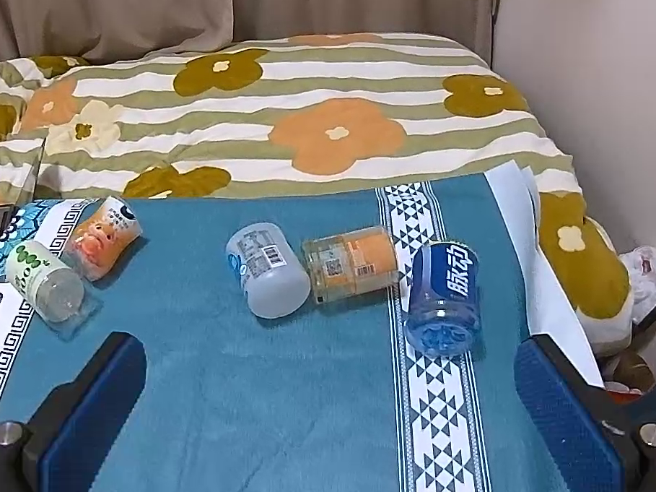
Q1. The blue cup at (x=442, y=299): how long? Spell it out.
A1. Four inches.

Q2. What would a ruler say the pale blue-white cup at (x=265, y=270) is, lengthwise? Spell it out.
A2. Four inches.

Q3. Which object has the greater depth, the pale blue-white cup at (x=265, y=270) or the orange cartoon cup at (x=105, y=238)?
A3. The orange cartoon cup.

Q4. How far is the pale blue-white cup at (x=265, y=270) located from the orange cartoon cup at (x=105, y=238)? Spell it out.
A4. Eight inches.

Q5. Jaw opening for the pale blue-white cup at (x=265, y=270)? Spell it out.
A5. Two inches.

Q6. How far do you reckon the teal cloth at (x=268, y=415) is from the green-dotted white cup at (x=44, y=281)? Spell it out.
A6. Ten inches.

